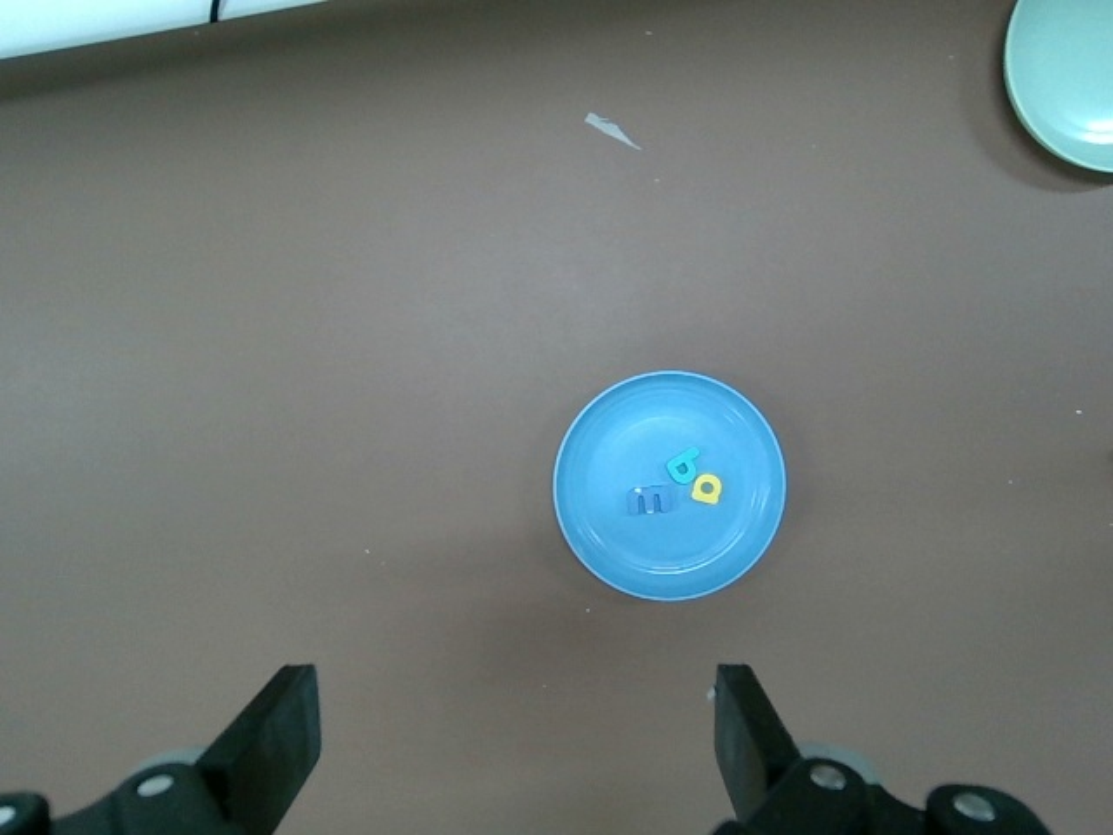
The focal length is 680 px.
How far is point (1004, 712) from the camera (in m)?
0.60
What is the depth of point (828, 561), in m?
0.60
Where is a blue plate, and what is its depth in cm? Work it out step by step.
Position in the image: (670, 465)
Edge pixels: (553, 485), (785, 485)
Apparent size = 785 − 553 = 232 px
Real size ≈ 19.6 cm
Distance from the camera = focal length × real size ÷ apparent size = 680 × 19.6 ÷ 232 = 57.4 cm
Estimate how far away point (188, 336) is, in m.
0.60
